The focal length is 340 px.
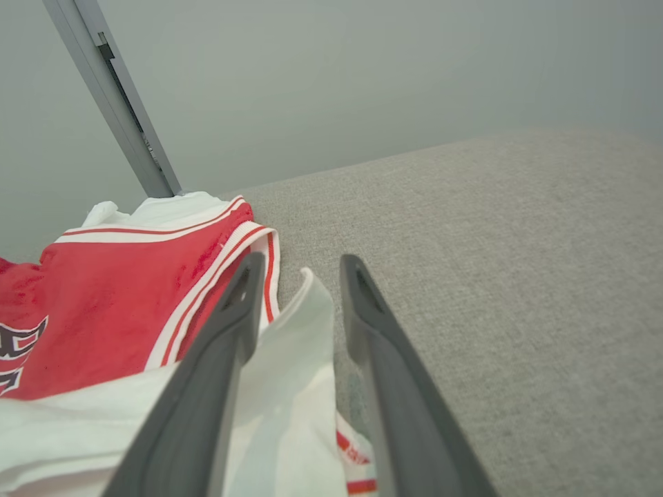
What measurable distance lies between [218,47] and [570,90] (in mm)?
572

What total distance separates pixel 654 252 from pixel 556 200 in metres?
0.062

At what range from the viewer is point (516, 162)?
0.922ft

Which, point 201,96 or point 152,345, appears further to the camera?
point 201,96

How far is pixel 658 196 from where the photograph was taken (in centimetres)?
22.2

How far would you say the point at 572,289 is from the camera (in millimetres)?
172

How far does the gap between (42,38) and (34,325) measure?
1.517ft

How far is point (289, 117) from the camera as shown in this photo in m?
0.544

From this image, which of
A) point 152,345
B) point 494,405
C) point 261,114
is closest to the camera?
point 494,405

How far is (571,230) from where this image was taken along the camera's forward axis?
0.205m

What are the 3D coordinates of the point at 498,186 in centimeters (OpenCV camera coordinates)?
(12.0, -4.5, 25.2)

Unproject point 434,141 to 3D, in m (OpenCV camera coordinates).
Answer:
(0.179, -0.187, 0.606)

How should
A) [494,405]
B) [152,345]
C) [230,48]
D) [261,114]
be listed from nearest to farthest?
[494,405], [152,345], [230,48], [261,114]

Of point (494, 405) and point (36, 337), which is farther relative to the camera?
point (36, 337)

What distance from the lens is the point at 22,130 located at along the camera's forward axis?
47.8 cm

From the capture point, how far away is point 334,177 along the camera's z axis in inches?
12.43

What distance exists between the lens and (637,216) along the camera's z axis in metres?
0.208

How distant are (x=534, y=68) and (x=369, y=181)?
45.0cm

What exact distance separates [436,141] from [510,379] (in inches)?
21.06

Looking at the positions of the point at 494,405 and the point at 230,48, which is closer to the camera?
the point at 494,405

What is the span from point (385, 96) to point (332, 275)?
0.442 m

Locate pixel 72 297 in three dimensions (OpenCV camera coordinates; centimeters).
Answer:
(-15.5, 2.9, 18.9)

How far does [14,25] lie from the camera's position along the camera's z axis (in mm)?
400
